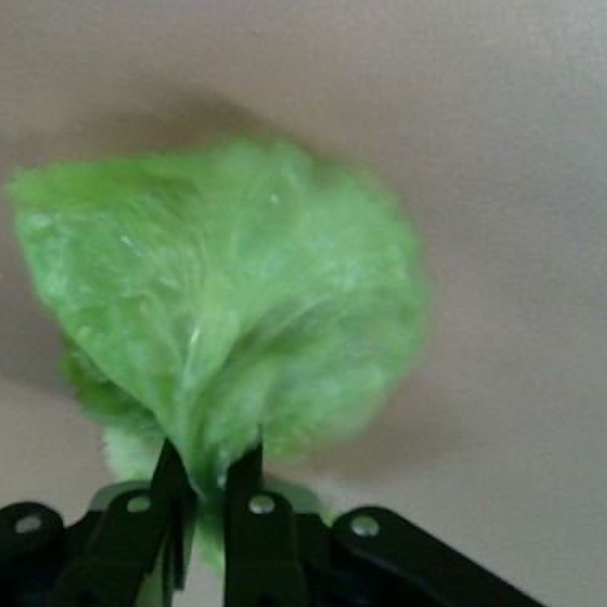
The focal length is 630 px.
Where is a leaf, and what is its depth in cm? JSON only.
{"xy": [226, 305], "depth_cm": 13.3}
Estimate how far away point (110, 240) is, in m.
0.14
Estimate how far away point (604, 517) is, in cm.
17.6
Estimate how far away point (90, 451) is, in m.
0.18
